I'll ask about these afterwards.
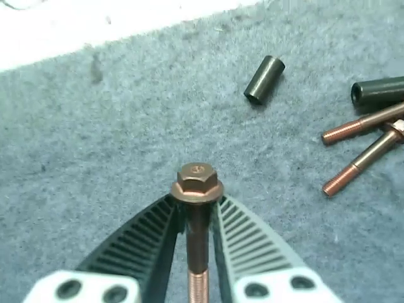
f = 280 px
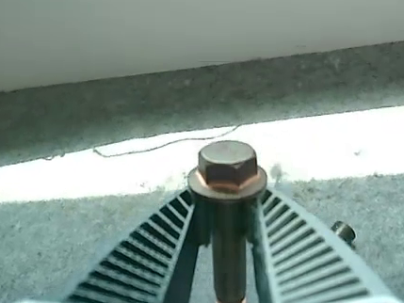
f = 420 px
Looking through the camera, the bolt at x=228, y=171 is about 11.7 cm away.
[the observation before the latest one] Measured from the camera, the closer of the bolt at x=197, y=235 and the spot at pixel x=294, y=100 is the bolt at x=197, y=235.
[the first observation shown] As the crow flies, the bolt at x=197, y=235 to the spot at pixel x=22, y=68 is 24.5 cm.
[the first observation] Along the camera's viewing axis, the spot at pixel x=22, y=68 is 26.2 cm out.
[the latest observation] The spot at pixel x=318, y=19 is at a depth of 48.1 cm.
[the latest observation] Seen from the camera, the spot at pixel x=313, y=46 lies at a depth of 50.4 cm.
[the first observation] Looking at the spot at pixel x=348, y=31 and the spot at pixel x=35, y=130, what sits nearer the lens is the spot at pixel x=348, y=31.
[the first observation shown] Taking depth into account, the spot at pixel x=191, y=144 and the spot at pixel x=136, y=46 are 9.9 cm apart.
